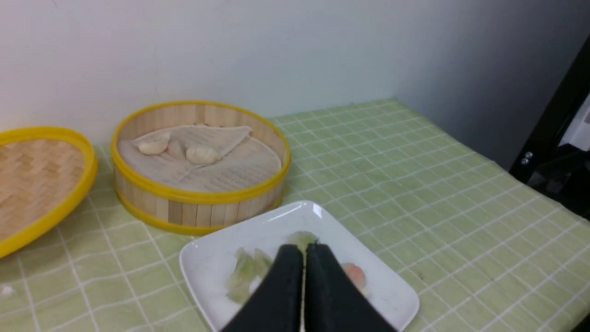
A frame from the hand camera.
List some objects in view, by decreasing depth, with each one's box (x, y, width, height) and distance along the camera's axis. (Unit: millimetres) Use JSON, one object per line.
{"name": "white steamer cloth", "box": [118, 125, 164, 67], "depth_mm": 671}
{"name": "white dumpling", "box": [167, 139, 18, 21], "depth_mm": 640}
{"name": "white dumpling", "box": [136, 132, 34, 23], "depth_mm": 632}
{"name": "white dumpling", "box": [186, 144, 36, 21], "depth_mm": 631}
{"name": "woven bamboo steamer lid", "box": [0, 127, 98, 131], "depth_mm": 545}
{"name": "bamboo steamer basket", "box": [112, 101, 179, 135], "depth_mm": 536}
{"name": "white square plate", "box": [180, 201, 239, 130], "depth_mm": 514}
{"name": "green dumpling", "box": [225, 248, 31, 43], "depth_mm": 494}

